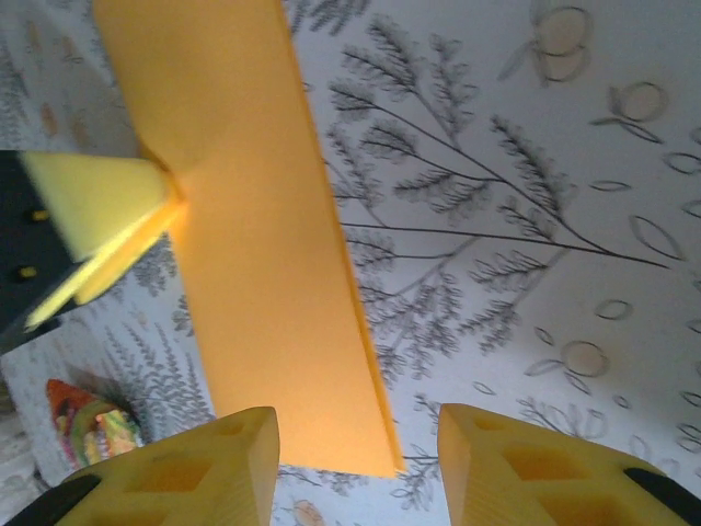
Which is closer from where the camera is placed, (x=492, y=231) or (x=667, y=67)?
(x=667, y=67)

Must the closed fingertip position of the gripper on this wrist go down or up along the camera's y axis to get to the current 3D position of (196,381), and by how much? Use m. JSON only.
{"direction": "down", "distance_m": 0.025}

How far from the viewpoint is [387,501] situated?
0.499ft

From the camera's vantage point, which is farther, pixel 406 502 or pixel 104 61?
pixel 104 61

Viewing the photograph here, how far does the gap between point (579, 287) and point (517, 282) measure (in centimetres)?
1.4

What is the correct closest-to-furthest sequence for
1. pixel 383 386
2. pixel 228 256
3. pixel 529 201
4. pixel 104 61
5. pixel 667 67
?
pixel 667 67, pixel 529 201, pixel 383 386, pixel 228 256, pixel 104 61

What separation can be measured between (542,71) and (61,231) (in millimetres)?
133

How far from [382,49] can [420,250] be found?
5.2cm

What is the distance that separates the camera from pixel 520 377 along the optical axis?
108mm

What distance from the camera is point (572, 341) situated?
0.10 m

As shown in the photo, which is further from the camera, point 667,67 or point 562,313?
point 562,313

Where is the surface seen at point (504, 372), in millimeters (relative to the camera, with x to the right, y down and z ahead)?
(39, 28, 110)

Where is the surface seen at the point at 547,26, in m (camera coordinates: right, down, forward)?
(0.039, -0.047, 0.084)

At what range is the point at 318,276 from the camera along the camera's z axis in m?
0.14

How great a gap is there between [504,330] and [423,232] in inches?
1.27

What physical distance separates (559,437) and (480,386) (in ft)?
0.14

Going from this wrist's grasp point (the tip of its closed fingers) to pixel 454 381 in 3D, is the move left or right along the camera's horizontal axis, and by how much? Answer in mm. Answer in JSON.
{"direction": "right", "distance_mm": 27}

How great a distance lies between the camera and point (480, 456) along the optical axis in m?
0.07

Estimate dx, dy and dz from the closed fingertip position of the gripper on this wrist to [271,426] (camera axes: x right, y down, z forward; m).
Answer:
(-0.018, -0.002, -0.007)

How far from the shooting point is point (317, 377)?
15.6 centimetres

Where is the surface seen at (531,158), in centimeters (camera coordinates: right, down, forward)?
(3.9, -2.3, 9.3)

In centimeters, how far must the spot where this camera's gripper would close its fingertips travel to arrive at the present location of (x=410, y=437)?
5.1

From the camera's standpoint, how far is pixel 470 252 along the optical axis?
10.7 cm

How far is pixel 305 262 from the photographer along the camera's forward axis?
144 mm

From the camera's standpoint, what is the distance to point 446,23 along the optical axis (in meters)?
0.10

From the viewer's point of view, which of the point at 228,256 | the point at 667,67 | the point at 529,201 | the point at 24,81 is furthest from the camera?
the point at 24,81

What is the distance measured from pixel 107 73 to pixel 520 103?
7.24 inches
